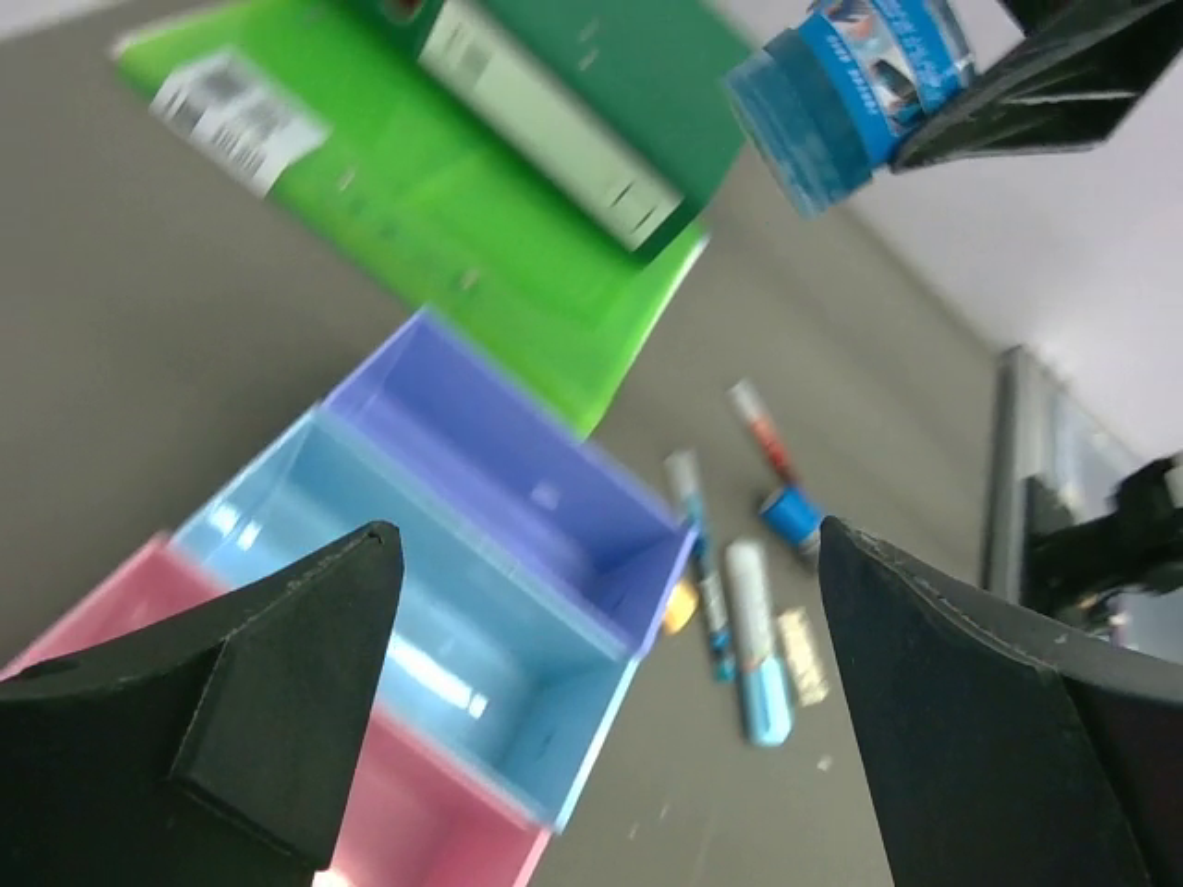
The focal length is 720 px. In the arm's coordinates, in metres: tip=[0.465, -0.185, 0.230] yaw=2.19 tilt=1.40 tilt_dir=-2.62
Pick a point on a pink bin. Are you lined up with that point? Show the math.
Pink bin: at (426, 826)
Going straight down, the gripper lands at: (378, 697)
Offset right in the image ≈ 0.027 m
Offset up in the image ≈ -0.050 m
Image right, in the arm's axes = (cos(yaw), sin(yaw)) = (cos(2.19), sin(2.19)) = (-0.580, 0.814)
Image up, in the arm's axes = (-sin(yaw), cos(yaw)) = (-0.814, -0.580)
Move = offset right · image right + offset up · image up = 0.027 · (-0.580, 0.814) + (-0.050) · (-0.814, -0.580) = (0.025, 0.051) m
Target = tip + move = (0.465, -0.185) + (0.025, 0.051) = (0.490, -0.134) m
Distance to move = √(0.025² + 0.051²) = 0.057 m
Lined up (within 0.02 m)? 0.057 ≥ 0.02, so no
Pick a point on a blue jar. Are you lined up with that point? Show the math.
Blue jar: at (832, 97)
Going straight down, the gripper lands at: (378, 697)
Offset right in the image ≈ 0.075 m
Offset up in the image ≈ 0.166 m
Image right, in the arm's axes = (cos(yaw), sin(yaw)) = (cos(2.19), sin(2.19)) = (-0.580, 0.814)
Image up, in the arm's axes = (-sin(yaw), cos(yaw)) = (-0.814, -0.580)
Move = offset right · image right + offset up · image up = 0.075 · (-0.580, 0.814) + 0.166 · (-0.814, -0.580) = (-0.179, -0.035) m
Target = tip + move = (0.465, -0.185) + (-0.179, -0.035) = (0.286, -0.220) m
Distance to move = √((-0.179)² + (-0.035)²) = 0.182 m
Lined up (within 0.02 m)? 0.182 ≥ 0.02, so no
